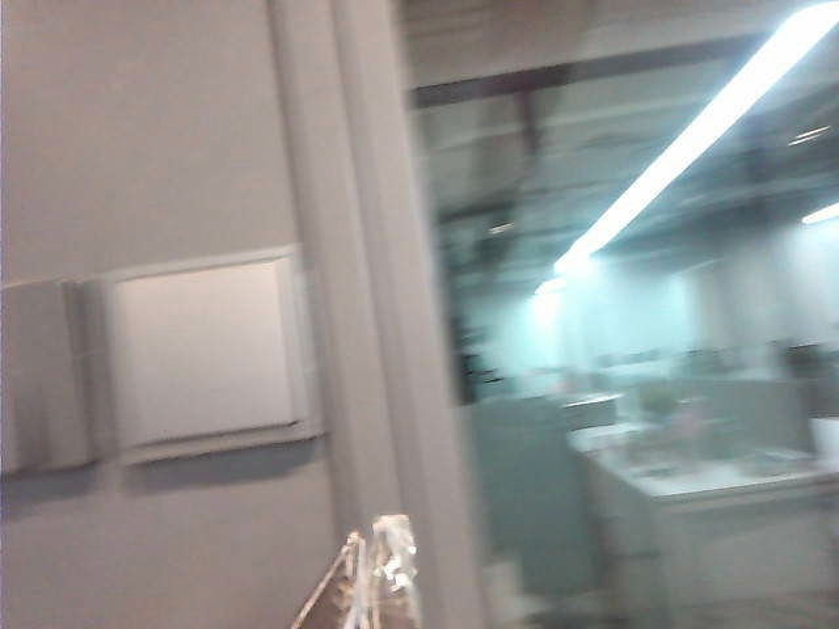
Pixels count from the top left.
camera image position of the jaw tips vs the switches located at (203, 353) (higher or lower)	Lower.
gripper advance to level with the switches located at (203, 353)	16.1cm.
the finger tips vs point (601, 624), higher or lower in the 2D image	Higher.
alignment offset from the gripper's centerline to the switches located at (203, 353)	9.8cm to the left; 7.8cm down.
